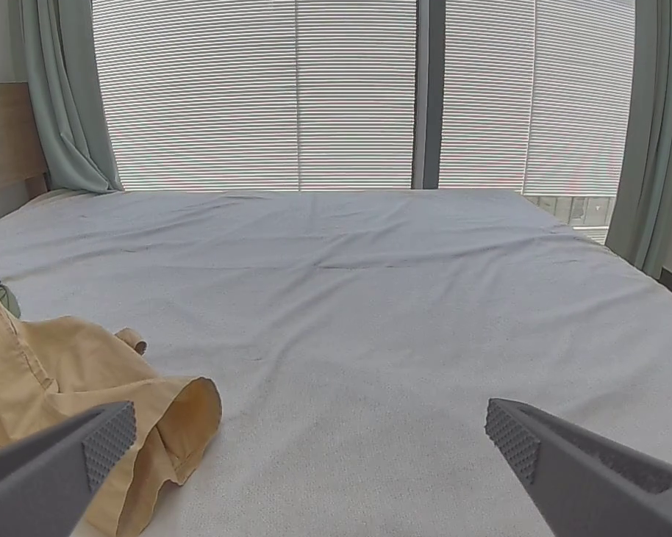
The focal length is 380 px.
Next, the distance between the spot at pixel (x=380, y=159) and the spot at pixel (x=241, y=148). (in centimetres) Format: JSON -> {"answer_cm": 58}
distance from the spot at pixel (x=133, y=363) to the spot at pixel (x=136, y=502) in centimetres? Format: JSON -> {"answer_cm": 18}
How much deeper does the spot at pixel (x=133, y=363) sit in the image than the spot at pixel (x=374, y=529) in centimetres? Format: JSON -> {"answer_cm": 11}
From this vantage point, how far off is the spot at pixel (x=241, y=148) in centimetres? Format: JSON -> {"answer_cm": 146}
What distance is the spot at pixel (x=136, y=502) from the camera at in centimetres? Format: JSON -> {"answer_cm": 31}
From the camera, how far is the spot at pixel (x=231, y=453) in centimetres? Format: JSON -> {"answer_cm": 40}
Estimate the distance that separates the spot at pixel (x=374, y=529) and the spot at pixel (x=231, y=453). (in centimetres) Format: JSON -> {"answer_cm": 17}
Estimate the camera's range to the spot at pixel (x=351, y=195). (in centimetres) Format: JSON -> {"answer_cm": 136}
